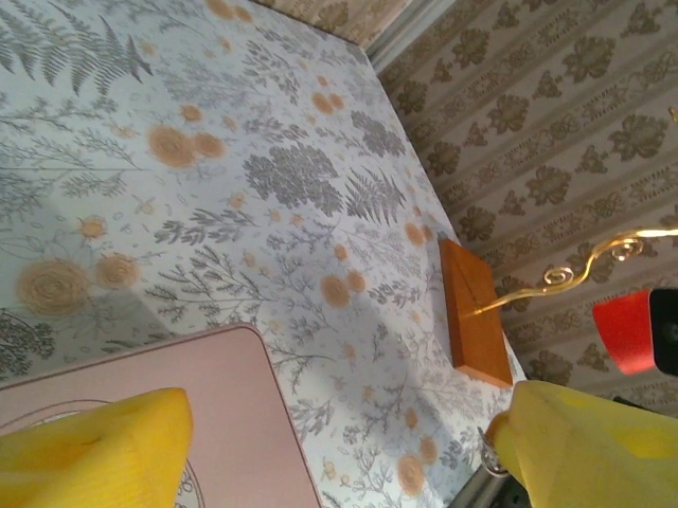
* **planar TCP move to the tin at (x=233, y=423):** Left: 2 in; down: 4 in.
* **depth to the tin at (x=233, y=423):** 9 in.
